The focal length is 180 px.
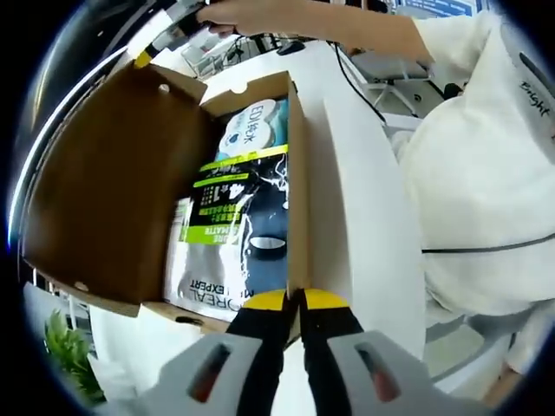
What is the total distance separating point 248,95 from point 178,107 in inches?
4.17

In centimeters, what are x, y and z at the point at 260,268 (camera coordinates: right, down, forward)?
(-2.3, 4.4, 13.2)

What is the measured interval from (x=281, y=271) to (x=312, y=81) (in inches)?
15.12

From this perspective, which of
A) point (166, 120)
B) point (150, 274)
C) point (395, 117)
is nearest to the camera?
point (150, 274)

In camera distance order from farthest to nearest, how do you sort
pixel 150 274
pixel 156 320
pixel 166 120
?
pixel 156 320
pixel 166 120
pixel 150 274

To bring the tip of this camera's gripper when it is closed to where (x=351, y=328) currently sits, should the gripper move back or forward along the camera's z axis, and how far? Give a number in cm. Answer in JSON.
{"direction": "back", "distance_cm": 5.8}

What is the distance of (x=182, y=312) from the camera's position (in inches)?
4.85

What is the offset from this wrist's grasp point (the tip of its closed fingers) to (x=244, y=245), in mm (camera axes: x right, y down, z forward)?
(-34, -22, 17)

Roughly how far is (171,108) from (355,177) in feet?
0.862

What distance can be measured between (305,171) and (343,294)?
0.138 metres

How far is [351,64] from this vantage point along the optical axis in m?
0.359

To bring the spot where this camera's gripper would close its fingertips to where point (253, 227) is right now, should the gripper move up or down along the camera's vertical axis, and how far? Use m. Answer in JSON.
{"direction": "up", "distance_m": 0.036}

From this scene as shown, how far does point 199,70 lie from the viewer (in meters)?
1.693

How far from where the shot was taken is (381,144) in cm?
21.4

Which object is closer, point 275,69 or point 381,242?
point 381,242

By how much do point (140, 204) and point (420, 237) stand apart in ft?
1.066

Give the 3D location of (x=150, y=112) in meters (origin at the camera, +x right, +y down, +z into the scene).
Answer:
(-0.177, -0.124, 0.153)

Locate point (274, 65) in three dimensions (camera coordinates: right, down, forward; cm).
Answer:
(-5.0, -44.1, 42.6)

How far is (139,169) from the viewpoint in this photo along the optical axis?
5.67 inches

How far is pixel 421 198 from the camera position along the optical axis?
0.630ft

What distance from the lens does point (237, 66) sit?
21.38 inches

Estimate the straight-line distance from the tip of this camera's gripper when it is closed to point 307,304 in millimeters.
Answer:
35

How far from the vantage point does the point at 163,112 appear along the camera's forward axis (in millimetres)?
171

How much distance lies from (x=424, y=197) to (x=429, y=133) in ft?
0.352

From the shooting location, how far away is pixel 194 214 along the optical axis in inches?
6.68

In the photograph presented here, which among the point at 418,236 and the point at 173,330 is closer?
the point at 418,236

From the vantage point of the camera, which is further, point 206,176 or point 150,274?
point 206,176
